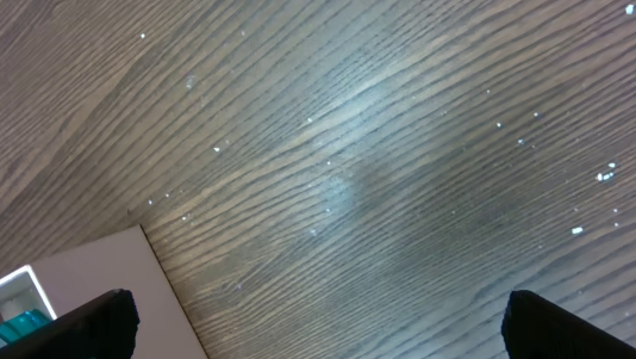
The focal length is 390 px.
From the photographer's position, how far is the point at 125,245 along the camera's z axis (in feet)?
0.989

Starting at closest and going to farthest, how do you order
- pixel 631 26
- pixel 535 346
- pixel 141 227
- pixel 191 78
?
pixel 535 346 → pixel 631 26 → pixel 191 78 → pixel 141 227

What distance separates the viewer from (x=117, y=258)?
0.288 metres

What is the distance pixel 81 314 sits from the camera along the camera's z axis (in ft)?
0.255

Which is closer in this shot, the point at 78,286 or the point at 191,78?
the point at 78,286

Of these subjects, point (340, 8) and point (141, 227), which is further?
point (141, 227)

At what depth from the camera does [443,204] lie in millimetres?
272

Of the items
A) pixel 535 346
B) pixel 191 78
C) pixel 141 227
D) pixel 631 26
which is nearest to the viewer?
pixel 535 346

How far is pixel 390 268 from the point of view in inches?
11.24

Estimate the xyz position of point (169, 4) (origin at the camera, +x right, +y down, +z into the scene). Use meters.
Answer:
(-0.116, -0.138, 0.298)

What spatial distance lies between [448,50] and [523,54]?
47 millimetres

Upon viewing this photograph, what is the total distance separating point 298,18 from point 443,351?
0.265 meters

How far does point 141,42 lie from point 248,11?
95mm

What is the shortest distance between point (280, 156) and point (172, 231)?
0.375 ft

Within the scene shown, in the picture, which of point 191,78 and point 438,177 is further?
point 191,78

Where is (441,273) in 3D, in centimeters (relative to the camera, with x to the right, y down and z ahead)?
(8.8, 6.7, 27.8)

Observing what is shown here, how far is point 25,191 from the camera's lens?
34.9cm

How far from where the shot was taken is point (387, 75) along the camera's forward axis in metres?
0.270

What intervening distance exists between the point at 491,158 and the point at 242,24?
204 mm

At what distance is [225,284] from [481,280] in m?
0.195

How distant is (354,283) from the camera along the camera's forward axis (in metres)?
0.293

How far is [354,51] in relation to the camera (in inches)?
10.74

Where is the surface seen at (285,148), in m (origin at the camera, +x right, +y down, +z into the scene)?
(-0.025, -0.024, 0.292)
